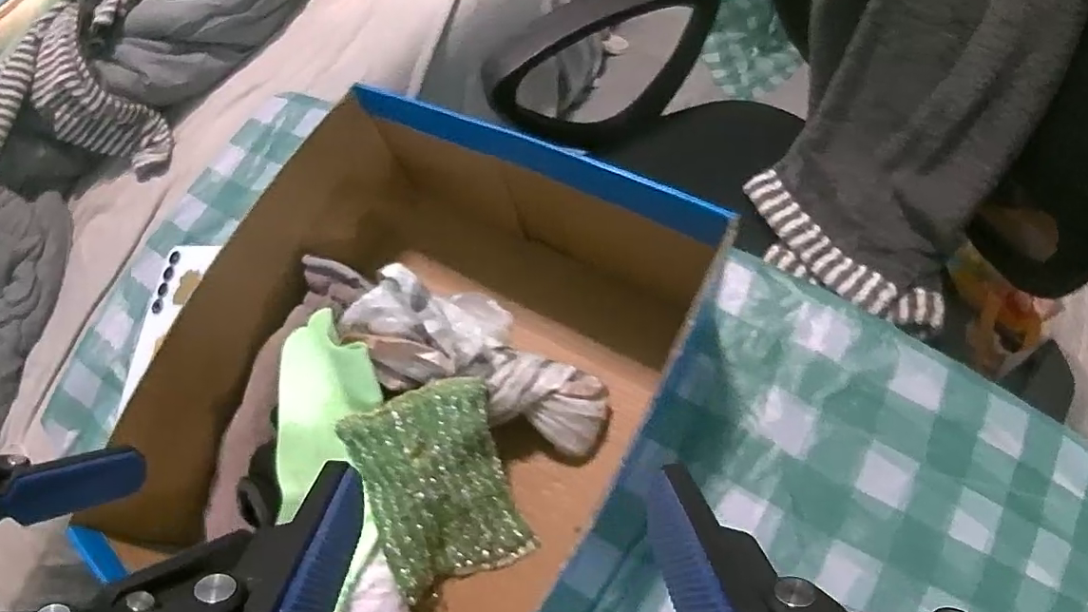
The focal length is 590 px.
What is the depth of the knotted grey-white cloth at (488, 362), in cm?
29.9
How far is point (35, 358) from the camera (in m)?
0.810
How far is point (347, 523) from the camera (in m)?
0.111
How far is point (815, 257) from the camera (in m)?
0.530
